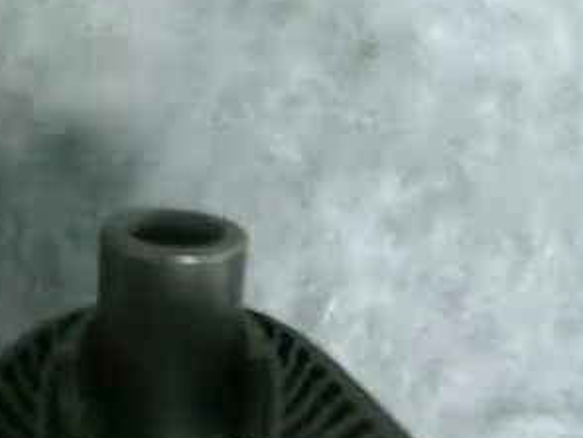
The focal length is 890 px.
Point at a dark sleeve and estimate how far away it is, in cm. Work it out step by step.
Pixel: (168, 324)
Edge pixels: (79, 362), (266, 362)
Apparent size = 266 - 79 = 187 px
Actual size ≈ 2.4 cm
Distance from the camera = focal length * actual size / apparent size = 890 * 2.4 / 187 = 11.4 cm
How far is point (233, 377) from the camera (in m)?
0.115
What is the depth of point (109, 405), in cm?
11.3
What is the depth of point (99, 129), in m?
0.147
